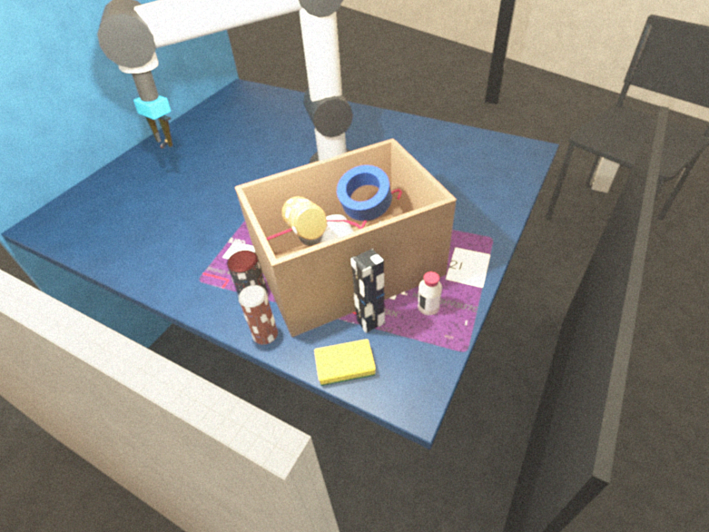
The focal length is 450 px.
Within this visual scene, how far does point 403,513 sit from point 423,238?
956 mm

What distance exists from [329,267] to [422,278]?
0.256m

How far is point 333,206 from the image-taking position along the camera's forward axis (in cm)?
110.4

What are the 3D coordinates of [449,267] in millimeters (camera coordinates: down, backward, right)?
(3, -1068, 224)

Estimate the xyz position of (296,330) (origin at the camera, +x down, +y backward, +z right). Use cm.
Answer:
(13.5, -94.8, -12.1)

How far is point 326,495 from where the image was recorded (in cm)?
25.0

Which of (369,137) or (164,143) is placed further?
(369,137)

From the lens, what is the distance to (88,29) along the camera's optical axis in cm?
128.4

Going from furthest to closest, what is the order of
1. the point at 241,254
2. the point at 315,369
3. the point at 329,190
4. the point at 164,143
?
the point at 164,143 > the point at 329,190 > the point at 241,254 > the point at 315,369

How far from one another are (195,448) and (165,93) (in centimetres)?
161.3

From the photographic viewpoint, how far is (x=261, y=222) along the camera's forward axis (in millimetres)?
1043

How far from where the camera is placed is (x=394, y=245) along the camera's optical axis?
0.904 metres

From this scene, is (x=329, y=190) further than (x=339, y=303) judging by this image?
Yes

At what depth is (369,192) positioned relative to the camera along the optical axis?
3.685 ft

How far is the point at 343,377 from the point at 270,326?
18.1cm

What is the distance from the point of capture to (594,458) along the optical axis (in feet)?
1.996

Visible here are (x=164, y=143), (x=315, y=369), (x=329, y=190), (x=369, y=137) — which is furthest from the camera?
(x=369, y=137)

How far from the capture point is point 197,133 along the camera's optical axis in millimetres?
1566

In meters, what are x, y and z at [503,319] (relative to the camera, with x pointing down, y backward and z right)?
(0.221, -1.896, 0.620)

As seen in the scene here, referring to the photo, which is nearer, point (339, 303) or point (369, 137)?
point (339, 303)

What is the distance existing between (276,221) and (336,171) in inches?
7.11

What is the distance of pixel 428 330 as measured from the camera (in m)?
0.948

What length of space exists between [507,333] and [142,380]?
5.876ft
